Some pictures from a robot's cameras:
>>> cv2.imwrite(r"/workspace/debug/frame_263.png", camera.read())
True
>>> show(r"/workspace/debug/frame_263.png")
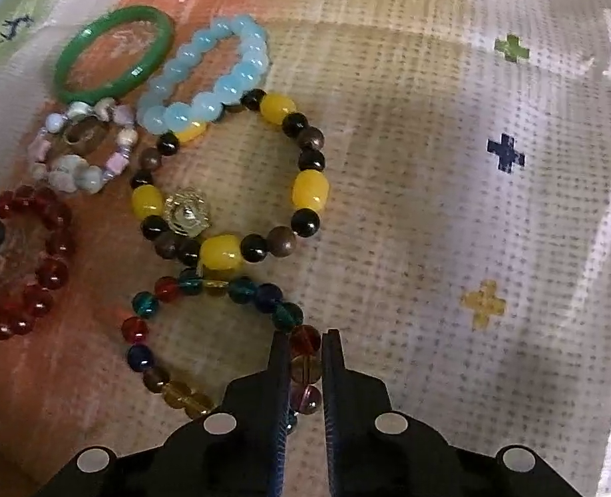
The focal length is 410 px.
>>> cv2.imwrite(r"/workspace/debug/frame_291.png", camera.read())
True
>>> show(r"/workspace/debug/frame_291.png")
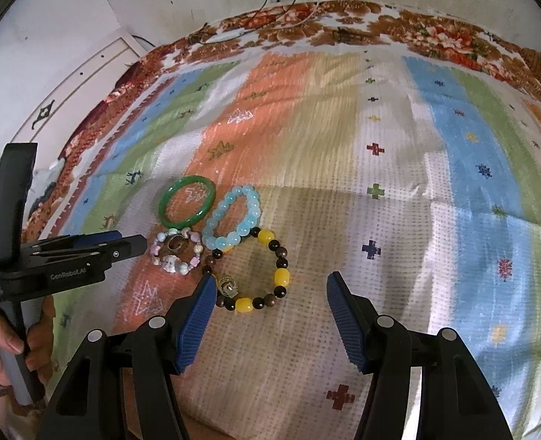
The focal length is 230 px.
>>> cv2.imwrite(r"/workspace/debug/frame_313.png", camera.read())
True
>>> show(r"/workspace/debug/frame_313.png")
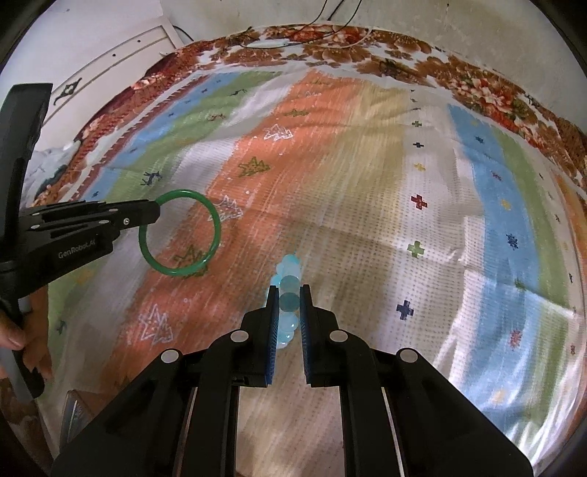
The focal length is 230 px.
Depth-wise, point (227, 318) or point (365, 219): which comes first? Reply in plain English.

Looking at point (227, 318) and point (365, 219), the camera sits closer to point (227, 318).

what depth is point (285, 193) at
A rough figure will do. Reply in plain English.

By my estimate, point (285, 193) is 23 cm from the camera.

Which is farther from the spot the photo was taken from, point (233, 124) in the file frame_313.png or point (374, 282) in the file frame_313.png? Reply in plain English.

Of point (233, 124) in the file frame_313.png and point (374, 282) in the file frame_313.png, the one sitting further away is point (233, 124) in the file frame_313.png.

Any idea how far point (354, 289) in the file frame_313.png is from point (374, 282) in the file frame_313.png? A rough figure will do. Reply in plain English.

distance from point (354, 289) in the file frame_313.png to point (374, 282) in the file frame_313.png is roughly 2 cm

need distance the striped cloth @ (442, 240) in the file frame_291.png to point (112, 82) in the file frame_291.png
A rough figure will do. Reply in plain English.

The vector from the striped cloth @ (442, 240) in the file frame_291.png to point (112, 82) in the file frame_291.png has a length of 123 cm.

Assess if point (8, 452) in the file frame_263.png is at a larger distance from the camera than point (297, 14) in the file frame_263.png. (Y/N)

N

